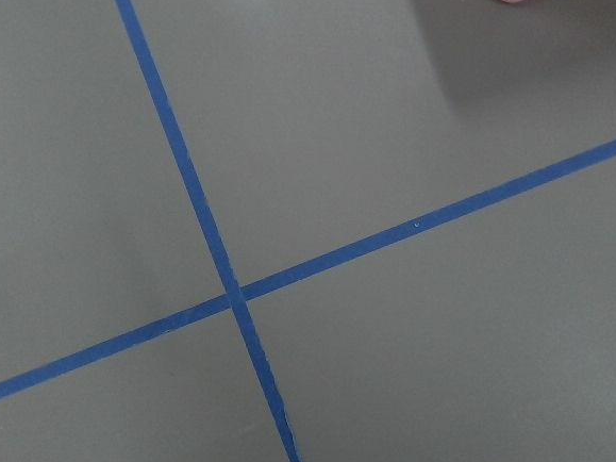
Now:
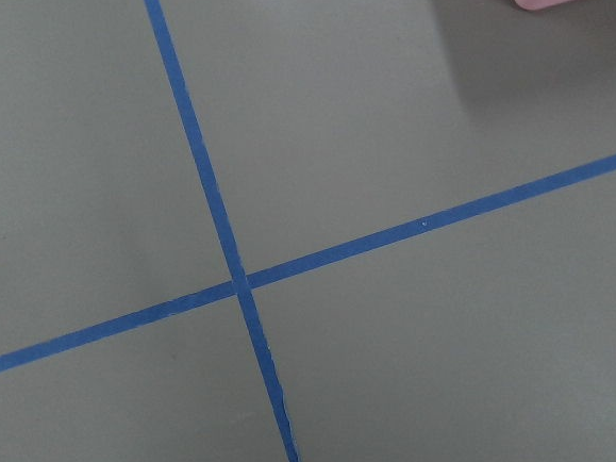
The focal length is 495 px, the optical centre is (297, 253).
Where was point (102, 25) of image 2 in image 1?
[81, 44]
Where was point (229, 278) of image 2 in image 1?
[223, 291]
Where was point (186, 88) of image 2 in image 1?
[169, 103]
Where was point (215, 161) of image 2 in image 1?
[202, 174]
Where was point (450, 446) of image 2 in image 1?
[456, 448]
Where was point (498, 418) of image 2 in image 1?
[503, 417]
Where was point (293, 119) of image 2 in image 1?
[278, 128]
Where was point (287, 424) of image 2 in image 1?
[290, 435]
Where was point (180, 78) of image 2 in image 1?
[162, 93]
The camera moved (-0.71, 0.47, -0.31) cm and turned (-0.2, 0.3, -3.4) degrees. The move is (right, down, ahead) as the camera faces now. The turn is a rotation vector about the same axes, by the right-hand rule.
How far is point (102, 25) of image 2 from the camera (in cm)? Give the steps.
Same point in image 1: (81, 44)
Lens distortion: small
Without the rotation = (81, 44) rotated by (0.2, -0.3, 3.4) degrees = (90, 29)
Shift in x = 90 − 102 = -12 px
Pixels from centre = 90 − 297 = -207 px
Depth = (focal length × move right − pixels from centre × move ahead) ÷ shift = (495 × (-0.71) − (-207) × (-0.31)) ÷ (-12) = (-351.45 − 64.17) ÷ (-12) = -415.62 ÷ (-12) = 34.6 cm
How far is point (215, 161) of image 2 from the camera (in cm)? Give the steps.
Same point in image 1: (202, 174)
Lens distortion: small
Without the rotation = (202, 174) rotated by (0.2, -0.3, 3.4) degrees = (204, 167)
Shift in x = 204 − 215 = -11 px
Pixels from centre = 204 − 297 = -93 px
Depth = (focal length × move right − pixels from centre × move ahead) ÷ shift = (495 × (-0.71) − (-93) × (-0.31)) ÷ (-11) = (-351.45 − 28.83) ÷ (-11) = -380.28 ÷ (-11) = 34.6 cm
